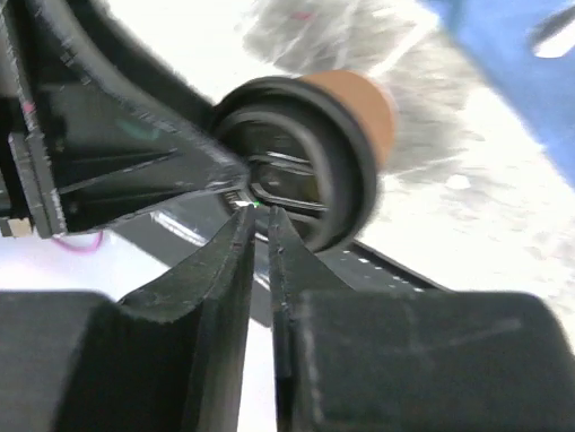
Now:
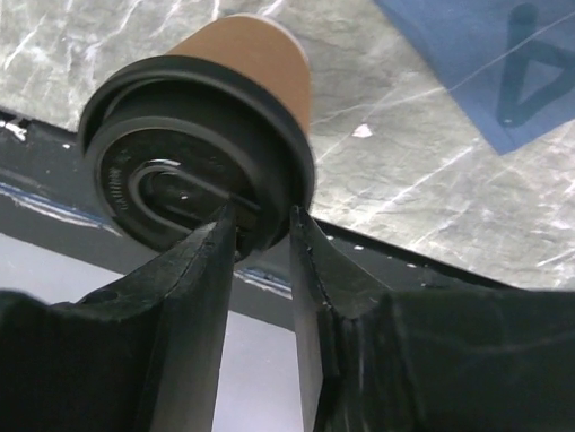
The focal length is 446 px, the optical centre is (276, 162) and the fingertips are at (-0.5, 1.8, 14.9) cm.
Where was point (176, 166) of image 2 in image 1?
[276, 158]
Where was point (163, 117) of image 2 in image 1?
[271, 114]
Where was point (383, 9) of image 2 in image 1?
[481, 71]
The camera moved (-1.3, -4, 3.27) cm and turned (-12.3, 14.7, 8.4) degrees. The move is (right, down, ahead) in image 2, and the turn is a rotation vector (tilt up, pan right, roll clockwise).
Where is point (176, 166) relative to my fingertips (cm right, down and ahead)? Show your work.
Same point in image 1: (276, 158)
Lens distortion: small
With the camera's turn undone = (276, 158) rotated by (12.3, -14.7, -8.4) degrees = (149, 67)
Shift in y = 67 - 166 = -99 px
Pixels from centre = 67 - 162 = -95 px
Depth = (focal length * move down - pixels from centre * move ahead) / shift = (446 * (-4) - (-95) * 3.27) / (-99) = (-1784 - (-310.65)) / (-99) = -1473.35 / (-99) = 14.9 cm
Right of the camera = (x - centre x) * depth / focal length = (176 - 276) * 14.9 / 446 = -3.3 cm
Down from the camera = (y - centre y) * depth / focal length = (166 - 162) * 14.9 / 446 = 0.1 cm
Offset = (right, down, depth) - fingertips = (-3.3, 0.1, 14.9) - (-0.5, 1.8, 14.9) = (-2.8, -1.7, 0.0) cm
Between the fingers? maybe
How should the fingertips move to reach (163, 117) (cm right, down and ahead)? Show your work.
Same point in image 1: (271, 114)
Lens distortion: small
With the camera's turn undone = (271, 114) rotated by (12.3, -14.7, -8.4) degrees = (135, 19)
Shift in y = 19 - 117 = -98 px
Pixels from centre = 19 - 162 = -143 px
Depth = (focal length * move down - pixels from centre * move ahead) / shift = (446 * (-4) - (-143) * 3.27) / (-98) = (-1784 - (-467.61)) / (-98) = -1316.39 / (-98) = 13.4 cm
Right of the camera = (x - centre x) * depth / focal length = (163 - 276) * 13.4 / 446 = -3.4 cm
Down from the camera = (y - centre y) * depth / focal length = (117 - 162) * 13.4 / 446 = -1.4 cm
Offset = (right, down, depth) - fingertips = (-3.4, -1.4, 13.4) - (-0.5, 1.8, 14.9) = (-2.9, -3.2, -1.5) cm
Between the fingers? no
